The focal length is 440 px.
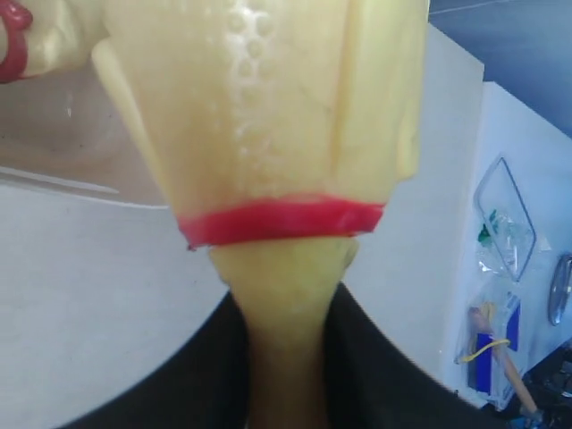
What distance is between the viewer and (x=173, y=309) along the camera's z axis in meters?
0.414

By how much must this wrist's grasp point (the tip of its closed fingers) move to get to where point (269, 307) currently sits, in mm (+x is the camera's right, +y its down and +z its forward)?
(-5, -9, -30)

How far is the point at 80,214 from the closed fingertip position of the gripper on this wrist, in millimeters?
274

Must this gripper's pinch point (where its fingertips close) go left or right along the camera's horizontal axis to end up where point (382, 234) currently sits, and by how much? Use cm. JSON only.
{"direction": "right", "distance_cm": 14.5}

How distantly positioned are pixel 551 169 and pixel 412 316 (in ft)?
2.628

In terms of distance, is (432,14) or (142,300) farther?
(432,14)

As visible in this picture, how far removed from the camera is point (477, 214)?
915 millimetres

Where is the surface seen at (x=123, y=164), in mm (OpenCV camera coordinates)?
(-132, -24, 362)

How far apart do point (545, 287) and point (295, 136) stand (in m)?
1.632

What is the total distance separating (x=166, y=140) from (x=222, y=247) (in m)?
0.024

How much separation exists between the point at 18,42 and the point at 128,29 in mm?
136

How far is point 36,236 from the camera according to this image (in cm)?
32.1

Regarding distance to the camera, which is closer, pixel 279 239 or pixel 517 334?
pixel 279 239

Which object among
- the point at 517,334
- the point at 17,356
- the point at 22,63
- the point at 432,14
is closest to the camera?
the point at 22,63

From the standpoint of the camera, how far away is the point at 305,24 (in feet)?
0.252

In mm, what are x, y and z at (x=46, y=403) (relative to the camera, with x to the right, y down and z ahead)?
(-182, 160, 341)

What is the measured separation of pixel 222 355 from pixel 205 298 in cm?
37.7

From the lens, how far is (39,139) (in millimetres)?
314

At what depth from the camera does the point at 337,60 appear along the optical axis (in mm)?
81

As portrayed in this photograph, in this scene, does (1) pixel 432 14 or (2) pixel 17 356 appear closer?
(2) pixel 17 356

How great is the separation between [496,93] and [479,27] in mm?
142

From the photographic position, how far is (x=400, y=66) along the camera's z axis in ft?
0.299

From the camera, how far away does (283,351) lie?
9.1 cm

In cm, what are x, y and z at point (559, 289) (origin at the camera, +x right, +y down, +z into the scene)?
(96.9, 33.3, 156.4)

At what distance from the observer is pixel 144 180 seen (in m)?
0.376

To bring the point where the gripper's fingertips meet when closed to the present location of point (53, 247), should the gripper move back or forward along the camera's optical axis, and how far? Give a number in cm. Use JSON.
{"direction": "forward", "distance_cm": 21.1}

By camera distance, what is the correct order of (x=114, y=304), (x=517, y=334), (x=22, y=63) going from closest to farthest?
1. (x=22, y=63)
2. (x=114, y=304)
3. (x=517, y=334)
